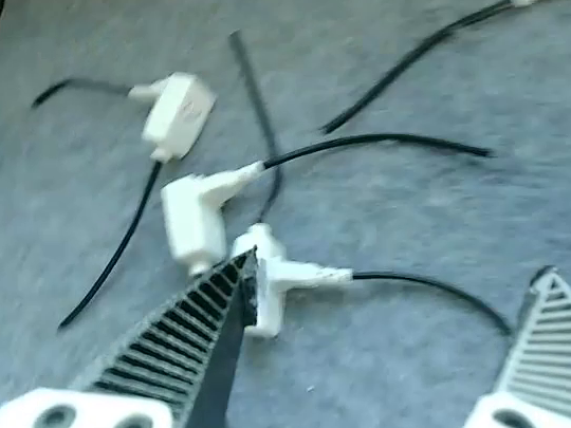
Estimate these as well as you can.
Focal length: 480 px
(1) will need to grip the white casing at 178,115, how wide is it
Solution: Around 3.4 cm
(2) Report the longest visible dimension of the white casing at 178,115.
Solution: Around 6.1 cm
